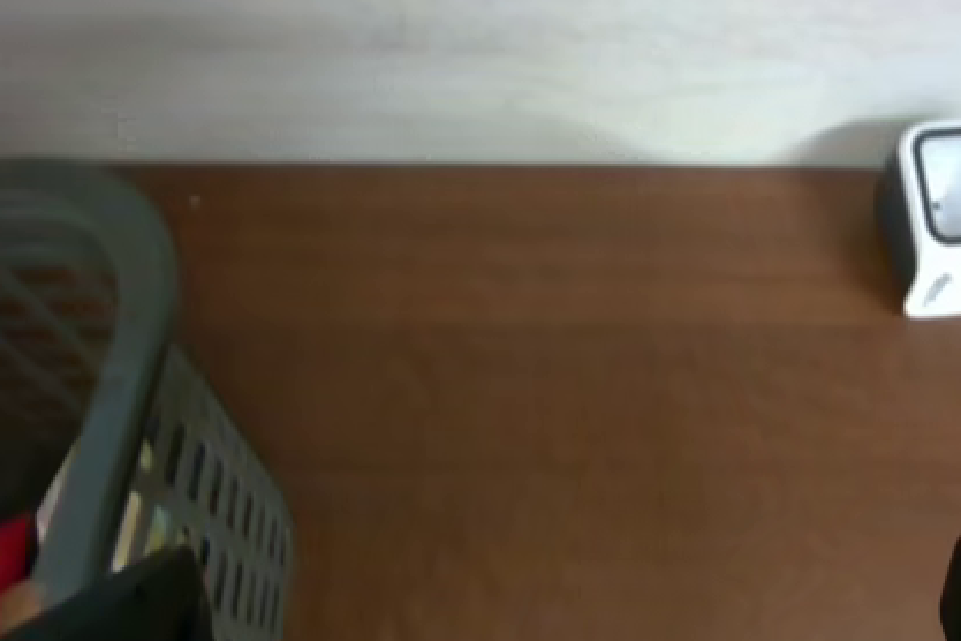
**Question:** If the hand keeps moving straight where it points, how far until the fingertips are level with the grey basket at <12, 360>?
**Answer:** About 0.253 metres.

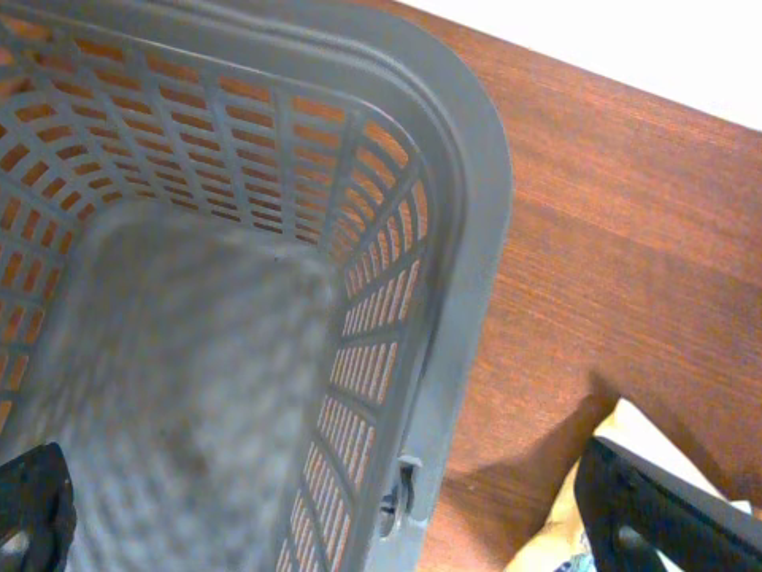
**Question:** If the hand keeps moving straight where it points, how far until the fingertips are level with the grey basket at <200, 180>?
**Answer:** About 0.284 metres.

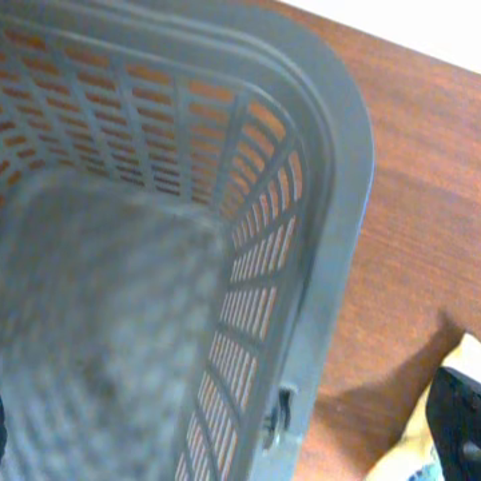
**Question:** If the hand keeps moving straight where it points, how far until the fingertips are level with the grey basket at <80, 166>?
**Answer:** About 0.340 metres.

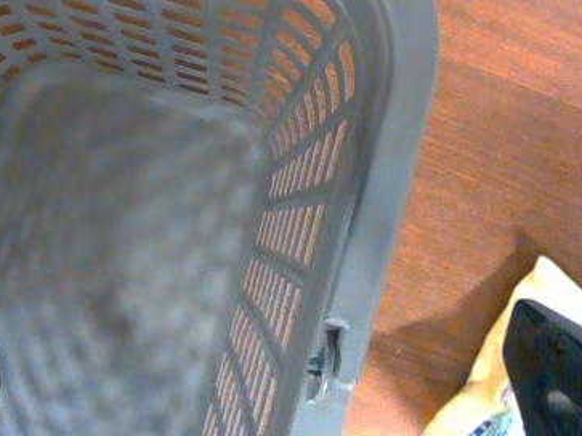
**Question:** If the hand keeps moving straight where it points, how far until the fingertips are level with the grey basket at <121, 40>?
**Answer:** About 0.287 metres.

